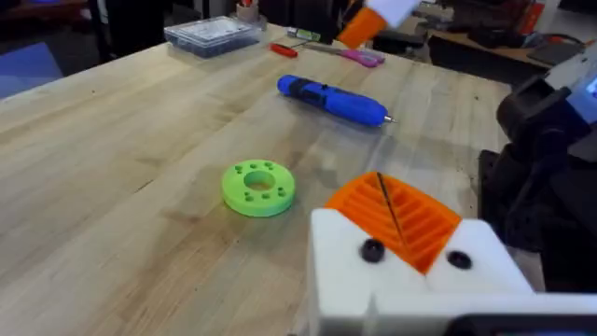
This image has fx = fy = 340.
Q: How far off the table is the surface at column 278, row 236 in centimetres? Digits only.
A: 0.0
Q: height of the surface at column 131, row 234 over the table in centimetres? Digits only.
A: 0.0
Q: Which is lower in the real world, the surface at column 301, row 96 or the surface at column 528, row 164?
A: surface at column 301, row 96
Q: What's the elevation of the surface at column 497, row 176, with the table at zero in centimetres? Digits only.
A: 4.5
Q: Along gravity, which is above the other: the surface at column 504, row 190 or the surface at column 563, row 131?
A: surface at column 563, row 131
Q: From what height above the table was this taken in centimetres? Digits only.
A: 28.3
